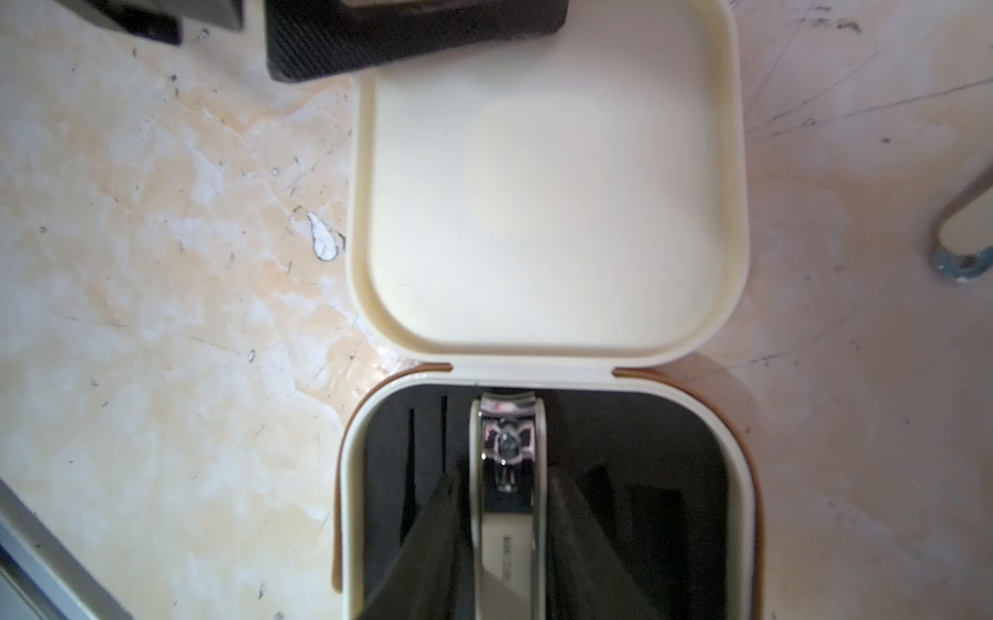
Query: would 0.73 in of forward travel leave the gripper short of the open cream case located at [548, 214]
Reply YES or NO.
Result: YES
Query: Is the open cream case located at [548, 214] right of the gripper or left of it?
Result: right
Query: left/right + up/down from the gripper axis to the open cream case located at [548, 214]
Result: right: 0.6 in, up: 2.5 in
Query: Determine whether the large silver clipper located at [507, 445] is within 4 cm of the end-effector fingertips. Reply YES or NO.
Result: YES
